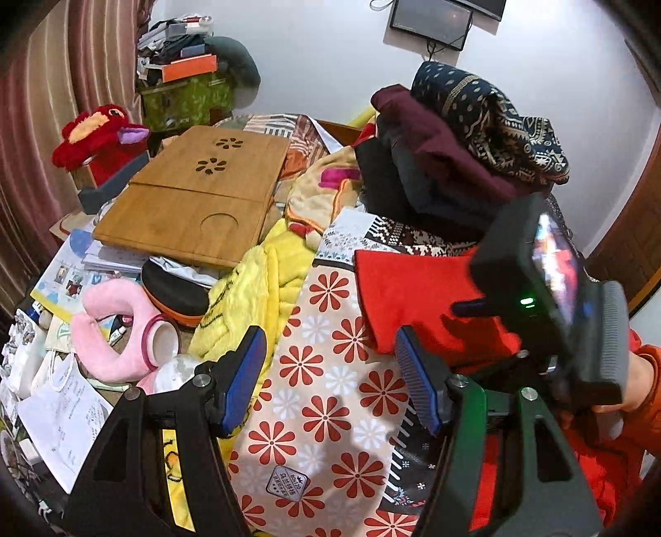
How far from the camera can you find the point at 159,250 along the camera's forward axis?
337 millimetres

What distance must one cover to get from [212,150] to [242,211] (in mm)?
260

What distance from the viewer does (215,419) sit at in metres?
0.060

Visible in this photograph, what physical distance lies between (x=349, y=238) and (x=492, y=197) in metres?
0.180

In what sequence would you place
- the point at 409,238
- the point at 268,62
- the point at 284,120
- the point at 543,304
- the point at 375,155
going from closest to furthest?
the point at 543,304, the point at 409,238, the point at 375,155, the point at 284,120, the point at 268,62

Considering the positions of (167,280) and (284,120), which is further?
(284,120)

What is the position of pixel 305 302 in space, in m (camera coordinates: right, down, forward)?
(-0.023, 0.034, 0.233)

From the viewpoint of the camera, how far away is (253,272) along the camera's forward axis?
0.917 feet

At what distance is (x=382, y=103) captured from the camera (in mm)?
372

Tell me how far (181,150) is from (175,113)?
781 mm

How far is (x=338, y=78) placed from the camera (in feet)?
3.732

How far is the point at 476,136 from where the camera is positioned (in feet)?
0.704

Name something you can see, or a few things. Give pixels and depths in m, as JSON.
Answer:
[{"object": "white wall", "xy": [322, 62], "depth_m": 1.072}, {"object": "flower-patterned bed cover", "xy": [331, 413], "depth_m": 0.173}]

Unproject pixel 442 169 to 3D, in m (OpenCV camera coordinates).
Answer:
(0.116, -0.099, 0.229)

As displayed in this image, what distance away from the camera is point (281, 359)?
0.672ft

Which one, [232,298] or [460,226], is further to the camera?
[460,226]

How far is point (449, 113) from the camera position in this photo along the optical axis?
22.5cm

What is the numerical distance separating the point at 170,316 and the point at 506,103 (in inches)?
20.52
